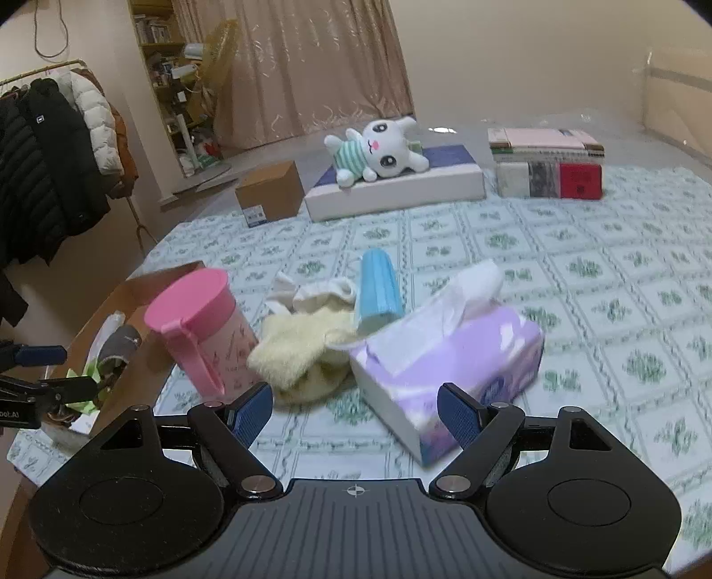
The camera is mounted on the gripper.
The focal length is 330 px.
distance from camera to the purple tissue box near (450,361): 23 centimeters.
nearer of the surface at (602,343) and the surface at (398,84): The surface at (602,343).
the surface at (620,218) depth from viewpoint: 42 centimeters.
the surface at (135,206)/the surface at (123,177) farther from lens: The surface at (135,206).
the surface at (135,206) ↔ the purple tissue box near (450,361) distance: 190 centimeters.
camera depth of the surface at (429,344): 24 centimeters.
